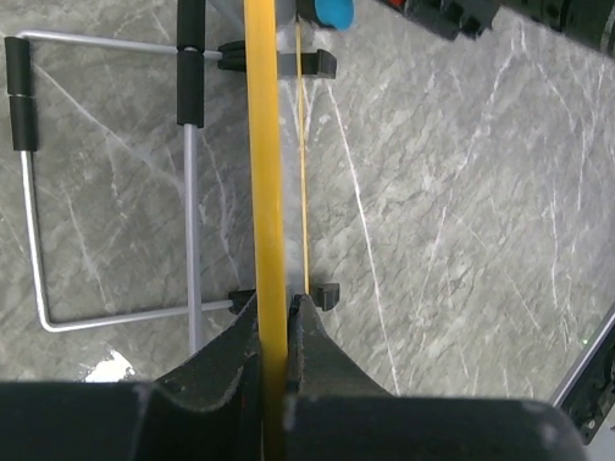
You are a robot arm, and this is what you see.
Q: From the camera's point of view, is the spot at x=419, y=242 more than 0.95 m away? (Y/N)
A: N
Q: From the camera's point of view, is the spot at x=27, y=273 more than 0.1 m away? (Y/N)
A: Y
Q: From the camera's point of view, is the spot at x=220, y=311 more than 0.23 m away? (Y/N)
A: Y
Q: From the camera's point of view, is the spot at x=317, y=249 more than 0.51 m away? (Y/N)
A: N
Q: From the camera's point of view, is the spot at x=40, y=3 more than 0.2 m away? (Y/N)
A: Y
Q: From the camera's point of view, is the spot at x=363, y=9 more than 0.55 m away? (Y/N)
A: N
